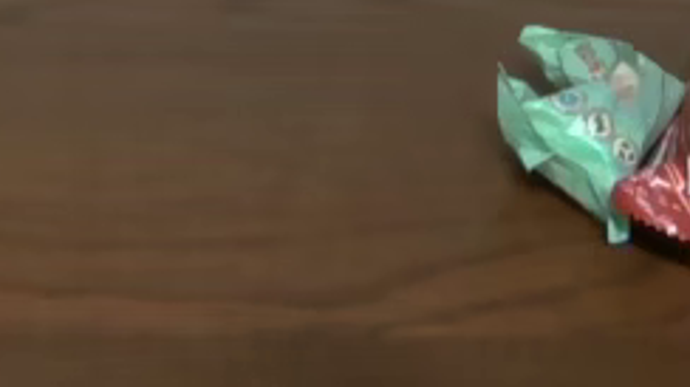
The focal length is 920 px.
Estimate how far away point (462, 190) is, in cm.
38.6
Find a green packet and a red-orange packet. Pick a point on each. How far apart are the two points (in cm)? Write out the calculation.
Green packet: at (581, 131), depth ≈ 35.5 cm
Red-orange packet: at (674, 196), depth ≈ 32.4 cm
Gap across the image ≈ 3.0 cm
Depth gap = 35.5 - 32.4 = 3.1 cm
Straight-line distance = √(gap across the image² + depth gap²) = √(3.0² + 3.1²) = 4.3 cm
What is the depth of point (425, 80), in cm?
46.3
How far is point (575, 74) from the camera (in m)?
0.400
